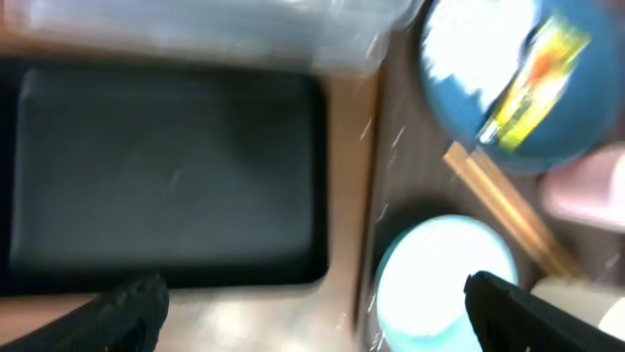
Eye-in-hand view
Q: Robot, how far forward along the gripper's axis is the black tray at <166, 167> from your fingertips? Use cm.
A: 18.5 cm
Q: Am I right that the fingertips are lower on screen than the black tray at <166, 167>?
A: yes
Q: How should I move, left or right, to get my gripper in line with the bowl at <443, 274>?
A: right
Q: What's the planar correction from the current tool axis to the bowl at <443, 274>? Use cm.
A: 12.9 cm right, then 15.4 cm down
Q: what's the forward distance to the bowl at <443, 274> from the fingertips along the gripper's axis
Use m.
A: 0.170 m
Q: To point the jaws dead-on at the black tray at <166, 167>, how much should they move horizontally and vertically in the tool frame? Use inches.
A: 5.2 in left, then 1.7 in down
